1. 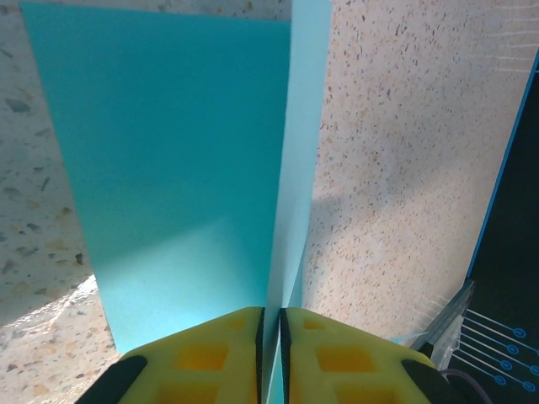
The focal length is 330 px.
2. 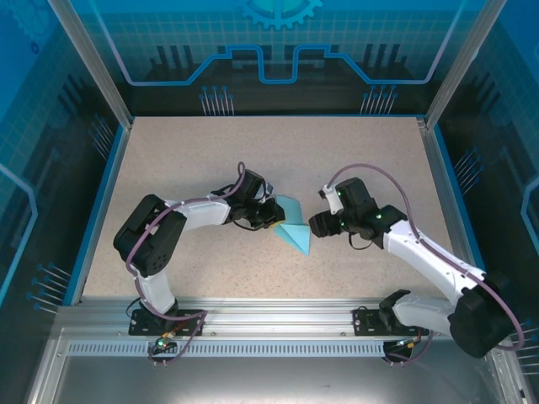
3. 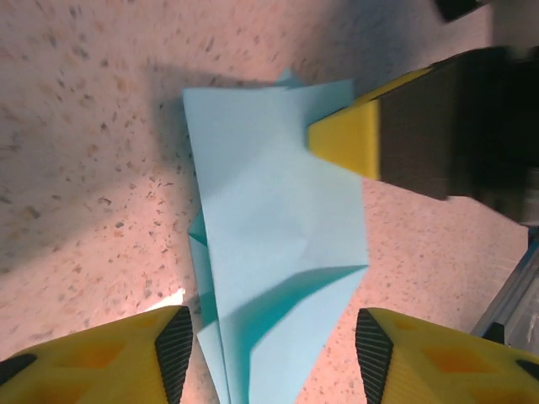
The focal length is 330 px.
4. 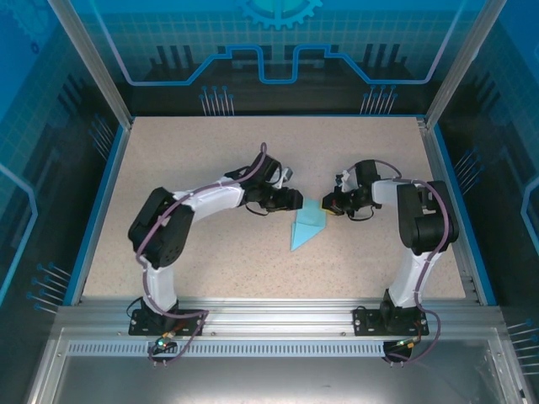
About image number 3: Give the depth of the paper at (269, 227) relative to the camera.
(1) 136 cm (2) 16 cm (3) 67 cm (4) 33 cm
2
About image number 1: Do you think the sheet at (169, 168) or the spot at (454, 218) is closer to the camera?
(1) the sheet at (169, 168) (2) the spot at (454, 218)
1
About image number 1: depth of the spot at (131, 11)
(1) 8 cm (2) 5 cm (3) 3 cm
1
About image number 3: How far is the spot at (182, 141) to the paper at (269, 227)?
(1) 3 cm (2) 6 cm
2
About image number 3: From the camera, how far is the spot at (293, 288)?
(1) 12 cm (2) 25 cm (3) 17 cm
3
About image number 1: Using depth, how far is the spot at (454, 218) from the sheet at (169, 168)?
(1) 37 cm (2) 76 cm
1
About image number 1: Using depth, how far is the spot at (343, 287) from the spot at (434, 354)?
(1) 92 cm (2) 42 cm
2
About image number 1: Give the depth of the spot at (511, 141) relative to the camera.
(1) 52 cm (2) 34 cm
1
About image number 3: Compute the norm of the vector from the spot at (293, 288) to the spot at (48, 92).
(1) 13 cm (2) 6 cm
1
